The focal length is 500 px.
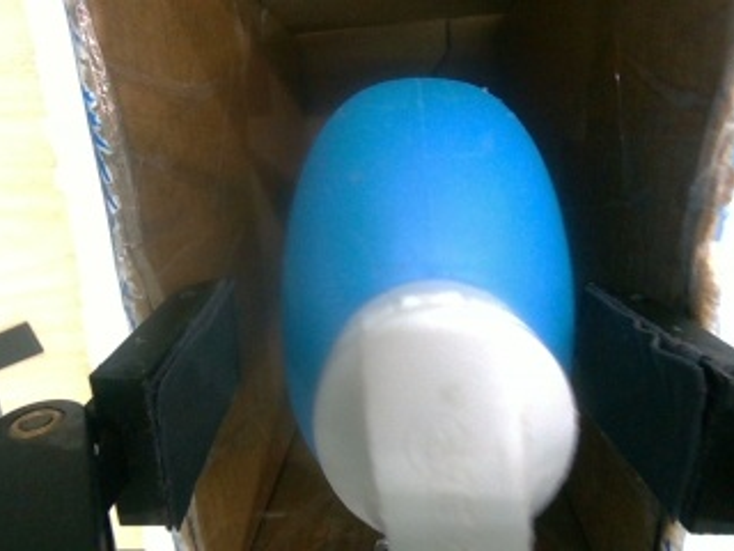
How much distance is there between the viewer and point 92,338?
28.0cm

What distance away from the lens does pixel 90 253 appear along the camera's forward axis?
26.7 centimetres

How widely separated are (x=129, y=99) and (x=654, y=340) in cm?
9.4

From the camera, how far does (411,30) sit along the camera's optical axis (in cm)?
22.4

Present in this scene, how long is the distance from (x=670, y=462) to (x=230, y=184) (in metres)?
0.112

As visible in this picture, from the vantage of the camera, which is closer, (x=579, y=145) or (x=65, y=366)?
(x=579, y=145)

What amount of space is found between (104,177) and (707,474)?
0.101 metres

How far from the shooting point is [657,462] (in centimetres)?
7.4

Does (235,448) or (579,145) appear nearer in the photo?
(235,448)

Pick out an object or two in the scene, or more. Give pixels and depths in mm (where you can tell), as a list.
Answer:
- blue bottle (430, 216)
- box (212, 173): 120 mm

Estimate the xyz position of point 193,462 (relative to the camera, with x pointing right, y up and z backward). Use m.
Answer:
(-0.027, -0.029, -0.076)

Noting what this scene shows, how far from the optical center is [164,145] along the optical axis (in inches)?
3.83

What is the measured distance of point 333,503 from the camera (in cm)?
14.6

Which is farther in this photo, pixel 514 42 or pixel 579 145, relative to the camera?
pixel 514 42

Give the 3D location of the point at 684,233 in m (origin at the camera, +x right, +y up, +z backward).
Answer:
(0.054, 0.007, -0.086)

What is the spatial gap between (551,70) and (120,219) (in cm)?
13.2

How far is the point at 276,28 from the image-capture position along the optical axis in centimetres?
18.1

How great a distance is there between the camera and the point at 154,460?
0.217 ft
